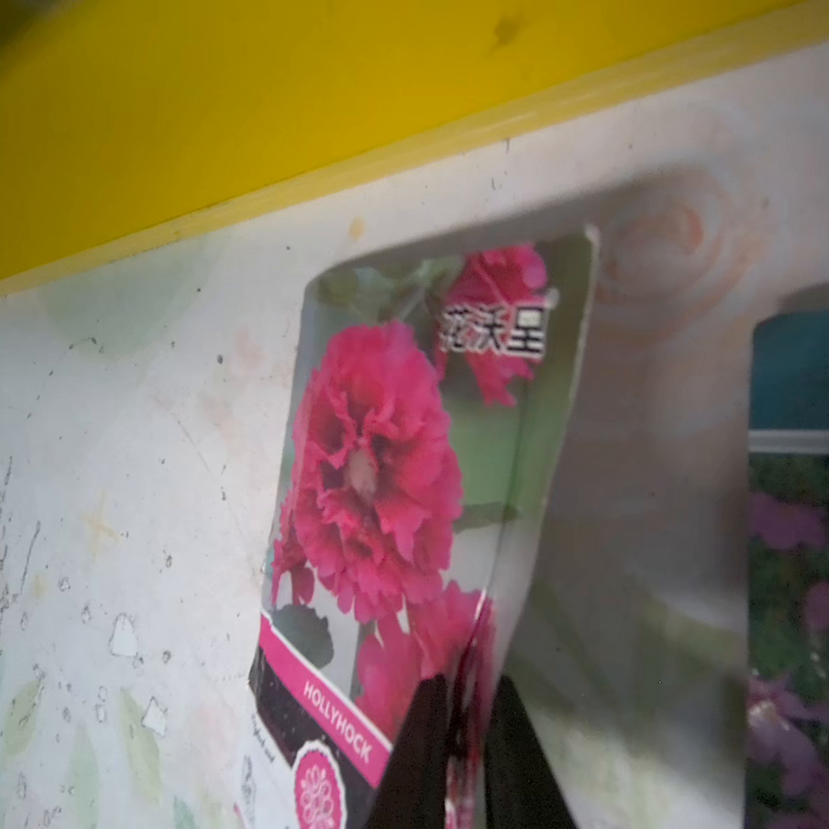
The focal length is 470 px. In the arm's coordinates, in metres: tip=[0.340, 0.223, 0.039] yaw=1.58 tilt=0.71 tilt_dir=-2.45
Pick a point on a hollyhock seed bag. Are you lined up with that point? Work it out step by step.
Hollyhock seed bag: pixel (439, 343)
Going straight down, the gripper lands at: (455, 694)
Gap right in the picture ~ -0.008 m
Gap up in the picture ~ 0.069 m
Picture right, in the arm's axes = (cos(yaw), sin(yaw)) = (cos(1.58), sin(1.58)) = (-0.009, 1.000)
Picture up, in the arm's axes = (-sin(yaw), cos(yaw)) = (-1.000, -0.009)
Move = gap right * picture right + gap up * picture up = -0.008 * (-0.009, 1.000) + 0.069 * (-1.000, -0.009) = (-0.069, -0.009) m
Target = tip + move = (0.340, 0.223) + (-0.069, -0.009) = (0.271, 0.214) m
Length of the move = sqrt((-0.069)**2 + (-0.009)**2) = 0.070 m
Lined up (within 0.02 m)? 0.070 >= 0.02, so no
